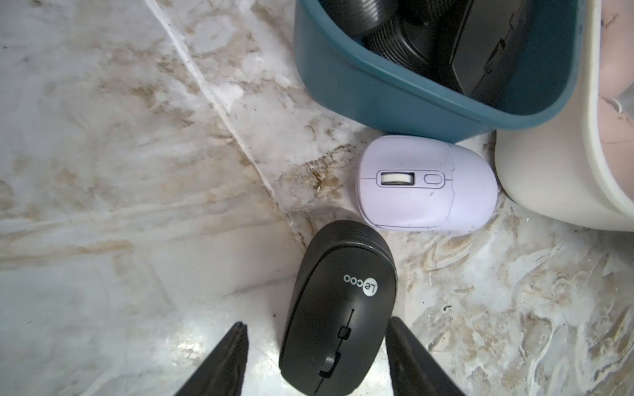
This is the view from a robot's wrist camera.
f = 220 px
tool tip to the black mouse at x=344, y=292 along axis:
1 inch
finger-to-teal bin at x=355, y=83 gap:
4 inches
L/R of the black mouse at x=344, y=292 w.r.t. gripper:
right
